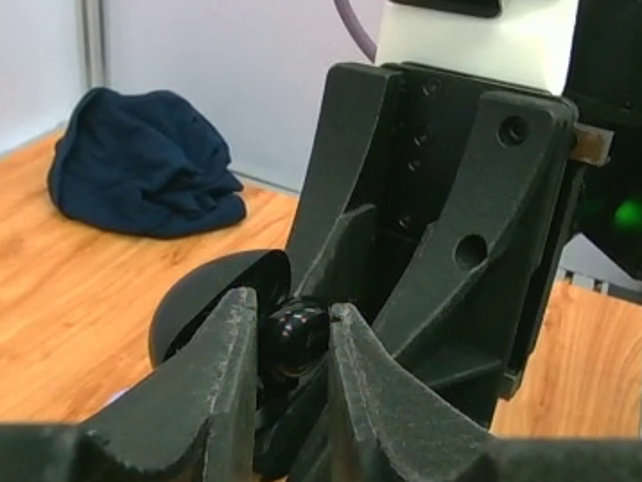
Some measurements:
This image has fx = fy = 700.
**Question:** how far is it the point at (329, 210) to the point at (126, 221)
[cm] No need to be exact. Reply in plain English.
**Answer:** Close to 52cm.

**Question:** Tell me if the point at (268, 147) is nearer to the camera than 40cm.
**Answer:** no

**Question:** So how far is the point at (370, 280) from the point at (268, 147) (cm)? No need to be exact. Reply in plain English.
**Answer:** The distance is about 69cm.

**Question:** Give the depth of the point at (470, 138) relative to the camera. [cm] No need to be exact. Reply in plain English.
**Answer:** Approximately 19cm.

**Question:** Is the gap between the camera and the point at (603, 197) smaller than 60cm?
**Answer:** yes

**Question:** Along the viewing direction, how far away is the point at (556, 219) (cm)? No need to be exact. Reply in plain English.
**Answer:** Estimated at 20cm.

